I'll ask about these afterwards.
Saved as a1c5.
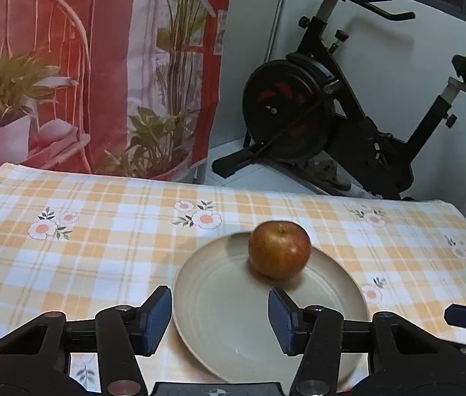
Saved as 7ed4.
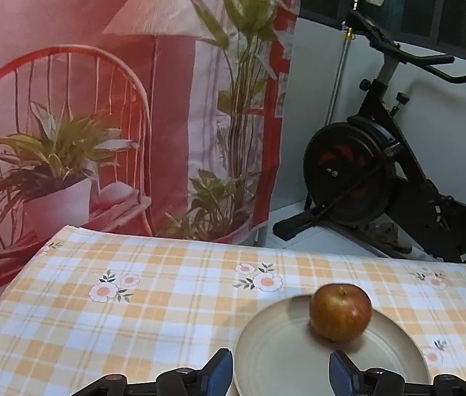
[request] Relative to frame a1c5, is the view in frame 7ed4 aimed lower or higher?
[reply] Higher.
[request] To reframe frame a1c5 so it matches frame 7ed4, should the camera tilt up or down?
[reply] Up.
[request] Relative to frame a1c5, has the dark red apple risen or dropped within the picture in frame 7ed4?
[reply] Dropped.
